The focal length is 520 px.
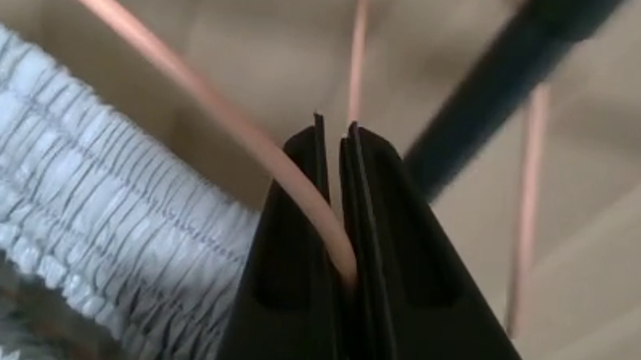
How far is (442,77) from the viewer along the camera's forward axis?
43.9 cm

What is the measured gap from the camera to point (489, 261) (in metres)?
0.714

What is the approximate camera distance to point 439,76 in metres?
0.438

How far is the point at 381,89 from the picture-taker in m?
0.446
